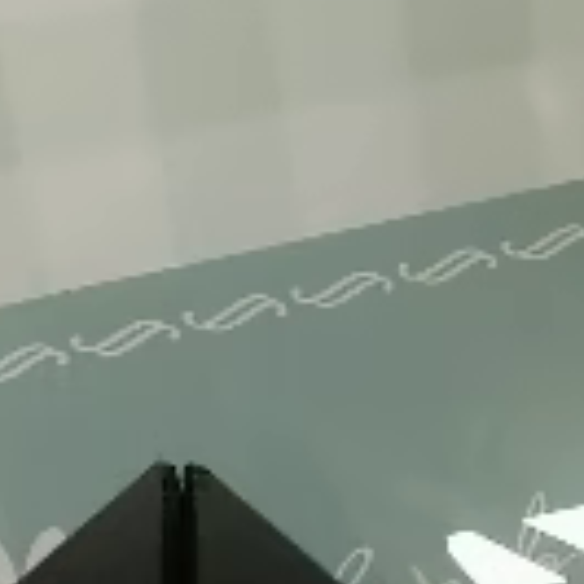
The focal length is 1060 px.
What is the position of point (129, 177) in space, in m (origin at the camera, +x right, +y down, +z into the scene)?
(-0.048, -0.034, 0.310)

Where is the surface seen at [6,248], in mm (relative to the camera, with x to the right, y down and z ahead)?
(-84, -13, 306)

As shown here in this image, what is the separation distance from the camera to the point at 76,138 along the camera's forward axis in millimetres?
303

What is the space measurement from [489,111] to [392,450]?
0.113m

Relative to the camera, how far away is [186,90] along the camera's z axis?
0.308 meters

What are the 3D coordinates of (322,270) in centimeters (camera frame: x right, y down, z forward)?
(0.9, -0.7, 33.2)

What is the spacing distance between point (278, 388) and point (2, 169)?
11.0cm

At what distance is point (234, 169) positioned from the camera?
31.7 cm

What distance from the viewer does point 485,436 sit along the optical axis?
1.181ft

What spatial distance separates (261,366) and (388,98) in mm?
91

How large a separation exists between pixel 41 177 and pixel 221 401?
0.090 m

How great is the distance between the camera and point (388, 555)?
0.362 m

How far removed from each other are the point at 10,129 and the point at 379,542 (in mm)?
182

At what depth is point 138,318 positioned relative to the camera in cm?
32.2

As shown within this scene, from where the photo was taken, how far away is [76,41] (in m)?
0.297

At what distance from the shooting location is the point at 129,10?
29.8cm

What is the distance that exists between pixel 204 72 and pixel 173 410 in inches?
4.12

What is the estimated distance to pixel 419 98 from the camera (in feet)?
1.067
